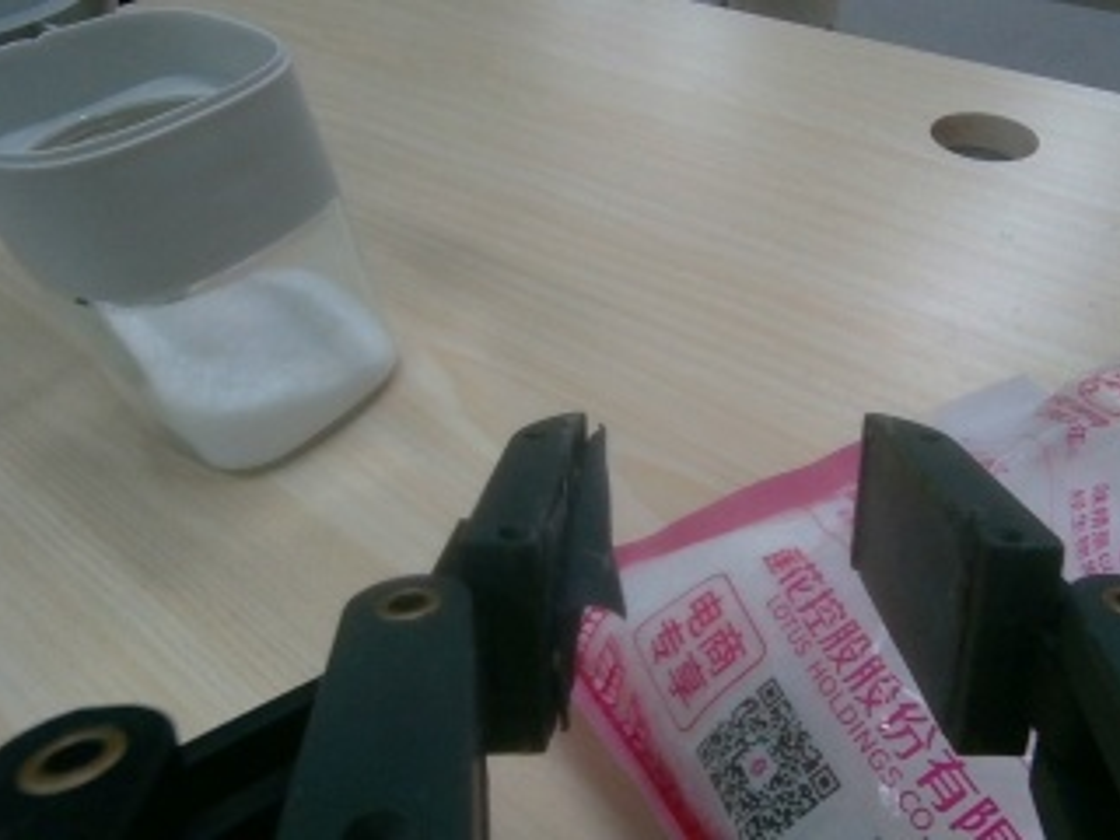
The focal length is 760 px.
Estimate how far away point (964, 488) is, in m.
0.081
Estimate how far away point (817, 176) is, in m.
0.340
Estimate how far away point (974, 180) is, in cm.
33.5
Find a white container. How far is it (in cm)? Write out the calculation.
Pixel: (239, 323)
Edges: (57, 303), (308, 120)
Size in the image = sqrt((308 - 57)^2 + (303 - 120)^2) = 311 px
Physical size: about 7.5 cm
Distance = focal length * physical size / size in the image = 760 * 7.5 / 311 = 18.3 cm
